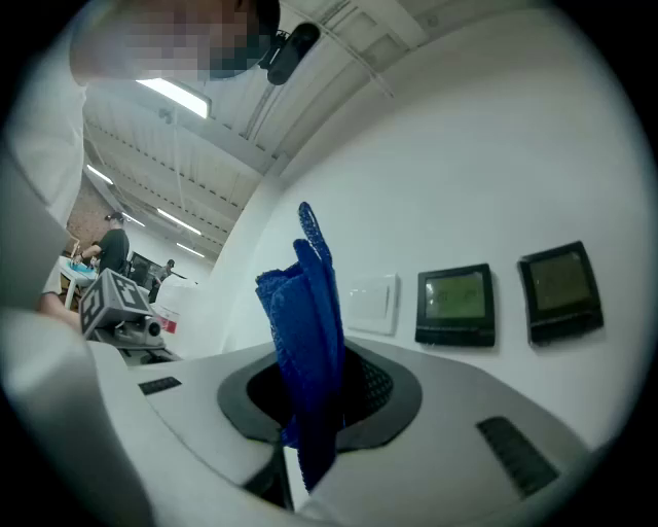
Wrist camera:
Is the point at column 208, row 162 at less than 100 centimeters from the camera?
No.

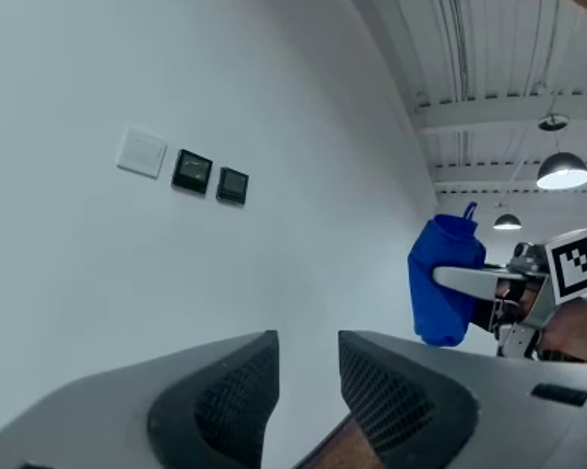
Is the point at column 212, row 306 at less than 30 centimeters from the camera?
No.

